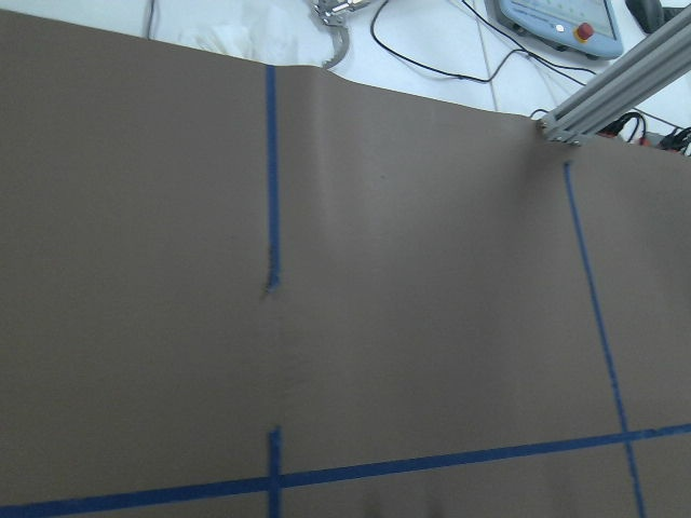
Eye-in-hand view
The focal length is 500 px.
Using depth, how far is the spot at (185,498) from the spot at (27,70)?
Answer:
approx. 37.5 cm
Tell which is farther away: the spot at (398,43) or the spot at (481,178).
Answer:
the spot at (398,43)
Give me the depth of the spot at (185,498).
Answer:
approx. 36.2 cm
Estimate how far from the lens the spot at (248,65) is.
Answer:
approx. 51.4 cm
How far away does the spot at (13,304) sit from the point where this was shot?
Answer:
approx. 36.4 cm
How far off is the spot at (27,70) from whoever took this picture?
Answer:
approx. 42.8 cm
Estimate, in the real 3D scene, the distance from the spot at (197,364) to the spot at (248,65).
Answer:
approx. 30.6 cm
